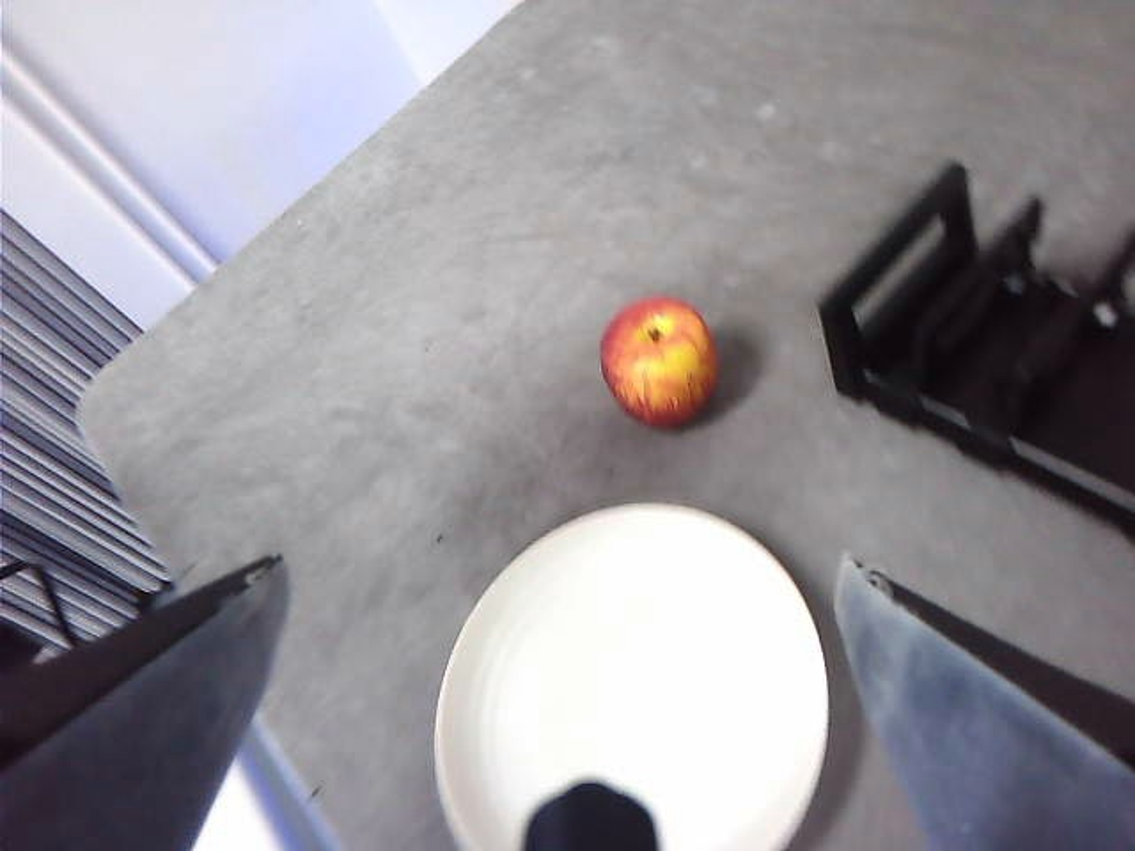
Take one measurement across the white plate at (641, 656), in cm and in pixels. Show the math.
Real size ≈ 20.5 cm
Edges: (446, 678), (825, 678)
Size in the image = 825 - 446 = 379 px
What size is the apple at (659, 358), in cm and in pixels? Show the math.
Real size ≈ 7.9 cm
Edges: (659, 296), (659, 426)
Size in the image = 426 - 296 = 130 px
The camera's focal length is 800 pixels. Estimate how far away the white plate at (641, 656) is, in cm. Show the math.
Distance from the camera = focal length × real size / size in the image = 800 × 20.5 / 379 = 43.3 cm
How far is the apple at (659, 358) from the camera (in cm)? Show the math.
Distance from the camera = focal length × real size / size in the image = 800 × 7.9 / 130 = 48.6 cm
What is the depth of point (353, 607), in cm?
52.1
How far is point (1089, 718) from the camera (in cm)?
8.6
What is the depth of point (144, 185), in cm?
134.5
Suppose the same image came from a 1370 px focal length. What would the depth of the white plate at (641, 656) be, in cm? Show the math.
Distance from the camera = focal length × real size / size in the image = 1370 × 20.5 / 379 = 74.1 cm
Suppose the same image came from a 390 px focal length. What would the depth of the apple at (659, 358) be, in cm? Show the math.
Distance from the camera = focal length × real size / size in the image = 390 × 7.9 / 130 = 23.7 cm
